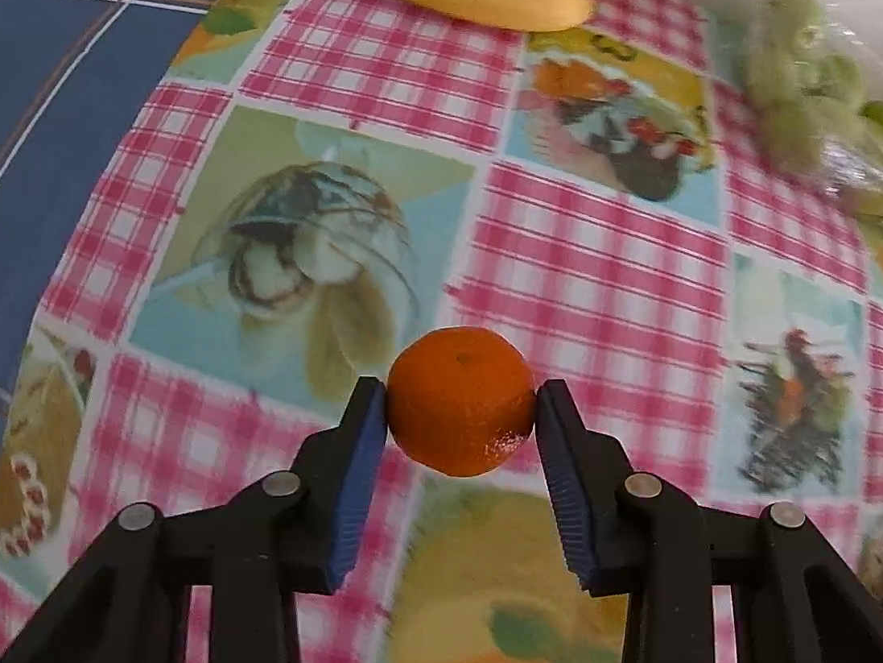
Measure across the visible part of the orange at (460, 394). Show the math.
Physical size ≈ 3.8 cm
Endpoints: (460, 327), (460, 476)
Apparent size = 476 - 327 = 149 px
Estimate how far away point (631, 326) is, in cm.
19.8
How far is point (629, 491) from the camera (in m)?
0.072
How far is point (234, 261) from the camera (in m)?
0.181
